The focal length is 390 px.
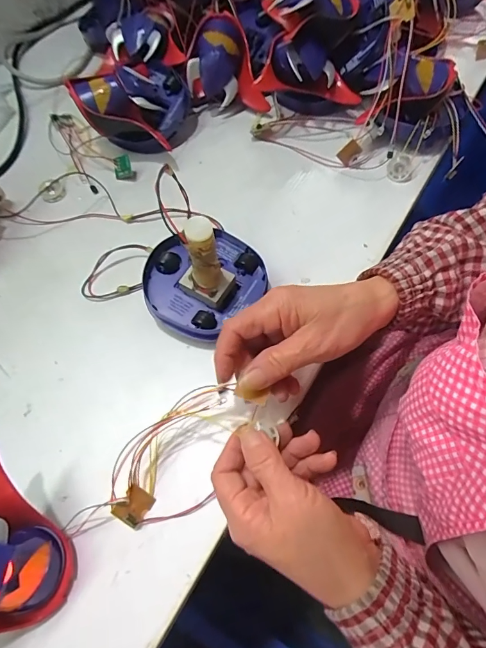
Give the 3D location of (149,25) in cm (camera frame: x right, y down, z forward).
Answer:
(-10.7, -34.4, 47.5)

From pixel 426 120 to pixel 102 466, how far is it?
1.563 feet

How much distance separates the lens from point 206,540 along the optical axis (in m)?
0.276

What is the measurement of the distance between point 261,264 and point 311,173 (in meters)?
0.151

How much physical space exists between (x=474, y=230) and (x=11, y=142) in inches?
21.07

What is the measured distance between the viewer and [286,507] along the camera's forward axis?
223 mm

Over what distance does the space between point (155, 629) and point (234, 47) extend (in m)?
0.590

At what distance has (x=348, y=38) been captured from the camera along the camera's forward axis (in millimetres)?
447

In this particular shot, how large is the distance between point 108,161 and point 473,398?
1.432 feet

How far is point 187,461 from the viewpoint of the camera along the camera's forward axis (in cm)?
30.6

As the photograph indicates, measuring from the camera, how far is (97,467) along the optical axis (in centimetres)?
31.7

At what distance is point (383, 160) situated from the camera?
1.480 feet

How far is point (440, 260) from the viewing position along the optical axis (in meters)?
0.281

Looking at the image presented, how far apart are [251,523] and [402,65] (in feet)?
1.524

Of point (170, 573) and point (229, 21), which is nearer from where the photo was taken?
point (170, 573)

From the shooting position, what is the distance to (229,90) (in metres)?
0.482

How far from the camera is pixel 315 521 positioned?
21.9 centimetres

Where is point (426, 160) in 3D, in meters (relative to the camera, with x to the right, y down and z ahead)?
(0.213, -0.188, 0.451)

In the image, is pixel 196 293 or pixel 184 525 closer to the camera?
pixel 184 525

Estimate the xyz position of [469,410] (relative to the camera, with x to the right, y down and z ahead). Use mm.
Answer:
(125, 48, 204)

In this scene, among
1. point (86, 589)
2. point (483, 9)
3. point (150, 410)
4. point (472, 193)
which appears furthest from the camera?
point (472, 193)

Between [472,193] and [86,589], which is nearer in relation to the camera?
[86,589]

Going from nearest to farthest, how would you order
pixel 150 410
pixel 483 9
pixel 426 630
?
pixel 426 630
pixel 150 410
pixel 483 9
